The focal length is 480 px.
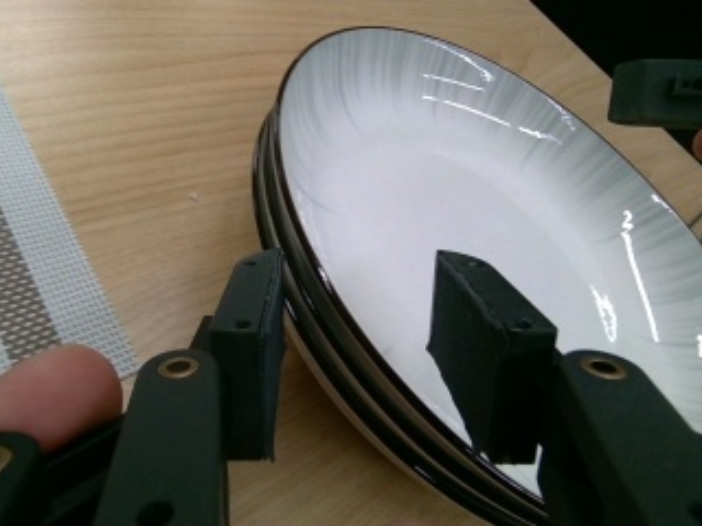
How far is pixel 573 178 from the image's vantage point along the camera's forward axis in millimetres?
220

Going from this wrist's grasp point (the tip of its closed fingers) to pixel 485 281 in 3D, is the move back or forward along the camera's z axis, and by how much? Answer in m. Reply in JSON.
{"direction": "back", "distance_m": 0.029}

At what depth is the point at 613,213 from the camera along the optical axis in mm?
219

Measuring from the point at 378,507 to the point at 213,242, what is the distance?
0.093 m

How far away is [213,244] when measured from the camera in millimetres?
152

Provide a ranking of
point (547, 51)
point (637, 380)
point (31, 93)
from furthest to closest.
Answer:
point (547, 51) > point (31, 93) > point (637, 380)

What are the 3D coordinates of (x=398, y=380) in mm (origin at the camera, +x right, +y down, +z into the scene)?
(8, 22, 88)

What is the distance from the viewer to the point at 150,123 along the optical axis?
16.7cm

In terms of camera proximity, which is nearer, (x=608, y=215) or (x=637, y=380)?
(x=637, y=380)

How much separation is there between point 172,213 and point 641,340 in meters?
0.186

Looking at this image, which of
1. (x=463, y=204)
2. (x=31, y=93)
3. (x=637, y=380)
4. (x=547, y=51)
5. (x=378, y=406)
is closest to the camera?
(x=637, y=380)

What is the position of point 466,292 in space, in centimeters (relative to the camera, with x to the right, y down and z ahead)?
(2.0, 0.5, 8.3)

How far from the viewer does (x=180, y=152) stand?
0.166 meters

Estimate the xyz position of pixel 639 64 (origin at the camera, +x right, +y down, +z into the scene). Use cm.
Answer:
(11.6, -8.0, 20.0)

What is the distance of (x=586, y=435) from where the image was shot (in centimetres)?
5.9

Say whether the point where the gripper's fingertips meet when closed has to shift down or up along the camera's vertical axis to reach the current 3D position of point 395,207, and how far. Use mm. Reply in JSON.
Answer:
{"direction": "up", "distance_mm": 28}

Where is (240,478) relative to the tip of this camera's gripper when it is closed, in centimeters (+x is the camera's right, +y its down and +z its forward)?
(-3.0, 4.7, 0.4)

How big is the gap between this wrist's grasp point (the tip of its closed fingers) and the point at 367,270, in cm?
4.2

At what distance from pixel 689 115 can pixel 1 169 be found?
9.80 inches

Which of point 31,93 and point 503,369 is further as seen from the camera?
point 31,93

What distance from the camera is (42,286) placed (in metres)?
0.119

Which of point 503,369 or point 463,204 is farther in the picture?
point 463,204

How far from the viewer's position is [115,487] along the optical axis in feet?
0.152

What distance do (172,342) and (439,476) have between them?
0.078m

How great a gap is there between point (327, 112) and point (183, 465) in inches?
5.43

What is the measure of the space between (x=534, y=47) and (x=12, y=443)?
0.451m

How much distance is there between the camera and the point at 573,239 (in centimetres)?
21.8
